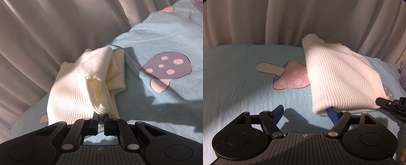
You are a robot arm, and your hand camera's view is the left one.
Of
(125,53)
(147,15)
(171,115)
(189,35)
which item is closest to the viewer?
(171,115)

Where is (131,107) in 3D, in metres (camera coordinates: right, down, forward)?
(0.051, 0.042, 0.187)

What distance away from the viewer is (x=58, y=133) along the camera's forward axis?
0.227 feet

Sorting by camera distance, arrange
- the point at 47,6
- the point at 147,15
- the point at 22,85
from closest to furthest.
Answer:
the point at 47,6, the point at 147,15, the point at 22,85

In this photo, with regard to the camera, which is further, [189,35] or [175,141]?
[189,35]

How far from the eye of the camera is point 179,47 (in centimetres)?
18.5

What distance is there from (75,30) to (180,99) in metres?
0.419

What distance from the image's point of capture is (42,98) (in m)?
0.529

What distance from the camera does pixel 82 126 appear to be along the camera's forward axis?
0.273 ft

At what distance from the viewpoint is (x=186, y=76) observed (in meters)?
0.149

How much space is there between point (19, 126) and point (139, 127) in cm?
73.3

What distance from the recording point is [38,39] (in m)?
0.383

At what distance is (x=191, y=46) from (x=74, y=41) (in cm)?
41.0

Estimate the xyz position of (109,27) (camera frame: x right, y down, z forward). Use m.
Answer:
(0.033, -0.226, 0.428)

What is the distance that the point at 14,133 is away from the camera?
54.7cm

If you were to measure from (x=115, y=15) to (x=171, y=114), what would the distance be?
1.333 feet

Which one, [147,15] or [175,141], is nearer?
[175,141]

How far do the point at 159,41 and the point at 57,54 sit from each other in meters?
0.396

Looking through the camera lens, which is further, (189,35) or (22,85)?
(22,85)

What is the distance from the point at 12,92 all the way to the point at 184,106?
2.273ft

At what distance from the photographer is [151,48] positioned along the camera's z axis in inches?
9.32

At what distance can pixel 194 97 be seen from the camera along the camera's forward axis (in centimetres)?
12.5

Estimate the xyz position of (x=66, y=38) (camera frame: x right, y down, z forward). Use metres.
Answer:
(-0.141, -0.180, 0.421)
